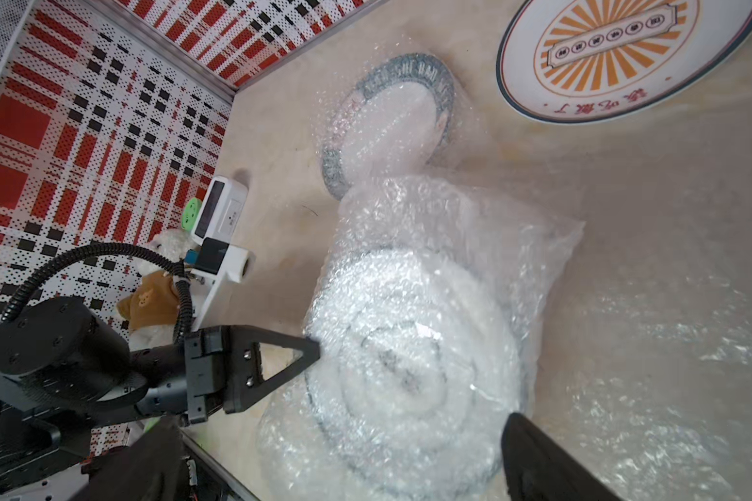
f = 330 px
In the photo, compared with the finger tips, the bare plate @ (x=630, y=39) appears higher.
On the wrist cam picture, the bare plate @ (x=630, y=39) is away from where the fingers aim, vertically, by 11.8 centimeters up.
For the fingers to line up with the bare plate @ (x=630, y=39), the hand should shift 25.3 centimeters to the right.
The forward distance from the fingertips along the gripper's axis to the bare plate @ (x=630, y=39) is 26.6 centimeters.
